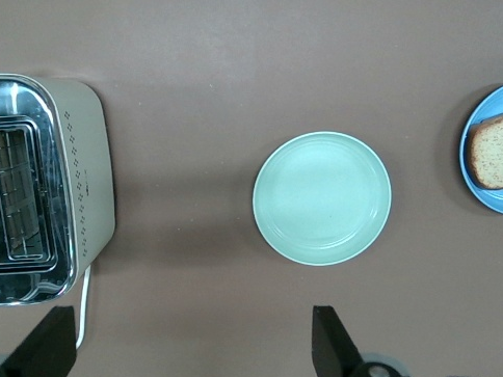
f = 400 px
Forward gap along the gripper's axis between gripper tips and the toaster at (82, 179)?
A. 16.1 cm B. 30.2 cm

B

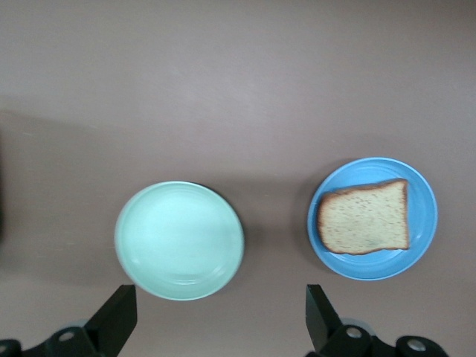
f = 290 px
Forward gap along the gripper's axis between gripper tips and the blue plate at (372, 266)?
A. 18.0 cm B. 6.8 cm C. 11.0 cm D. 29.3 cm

D

